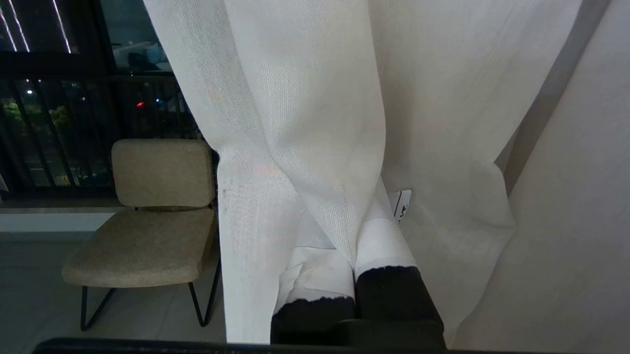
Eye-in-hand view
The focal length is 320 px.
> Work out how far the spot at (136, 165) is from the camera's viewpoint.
About 1.79 m.
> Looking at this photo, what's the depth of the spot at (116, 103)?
About 1.88 m.
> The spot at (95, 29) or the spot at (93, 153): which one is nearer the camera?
The spot at (95, 29).
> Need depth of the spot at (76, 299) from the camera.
About 1.76 m.
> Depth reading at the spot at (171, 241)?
About 1.64 m.
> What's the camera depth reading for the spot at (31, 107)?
About 1.84 m.
